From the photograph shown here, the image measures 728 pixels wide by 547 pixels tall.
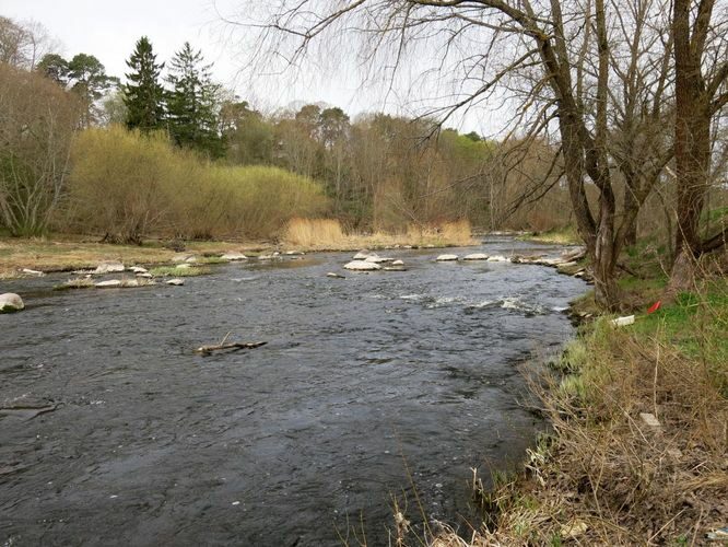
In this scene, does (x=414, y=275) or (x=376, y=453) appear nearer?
(x=376, y=453)

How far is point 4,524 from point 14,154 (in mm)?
29148

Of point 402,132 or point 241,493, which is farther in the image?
point 402,132

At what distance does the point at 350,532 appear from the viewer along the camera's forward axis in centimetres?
340

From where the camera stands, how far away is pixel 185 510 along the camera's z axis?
366cm

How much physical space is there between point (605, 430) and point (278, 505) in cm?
242

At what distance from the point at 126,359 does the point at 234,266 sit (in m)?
15.2

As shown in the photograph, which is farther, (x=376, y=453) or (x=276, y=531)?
(x=376, y=453)

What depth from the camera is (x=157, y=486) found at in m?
3.98

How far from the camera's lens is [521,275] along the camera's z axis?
1823 centimetres

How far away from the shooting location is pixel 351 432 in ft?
16.4

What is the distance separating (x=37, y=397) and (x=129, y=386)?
38.4 inches

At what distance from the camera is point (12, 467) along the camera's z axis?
4.24 meters

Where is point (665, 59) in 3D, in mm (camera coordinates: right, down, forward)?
(5275, -3743, 8836)

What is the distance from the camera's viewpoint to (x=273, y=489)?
396cm

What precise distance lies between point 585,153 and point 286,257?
20.6 m

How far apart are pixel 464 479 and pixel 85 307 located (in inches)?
422

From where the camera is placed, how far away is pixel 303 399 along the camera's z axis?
594 cm

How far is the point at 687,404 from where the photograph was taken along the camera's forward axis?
3.96 m

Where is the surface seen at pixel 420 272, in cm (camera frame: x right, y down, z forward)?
(217, -2, 1948)

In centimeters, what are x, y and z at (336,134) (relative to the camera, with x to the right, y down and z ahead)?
(-314, -1571, 5688)

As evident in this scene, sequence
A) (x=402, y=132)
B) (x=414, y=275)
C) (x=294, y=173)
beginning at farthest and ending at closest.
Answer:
(x=294, y=173)
(x=414, y=275)
(x=402, y=132)

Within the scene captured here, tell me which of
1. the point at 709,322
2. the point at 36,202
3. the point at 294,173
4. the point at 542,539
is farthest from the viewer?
the point at 294,173
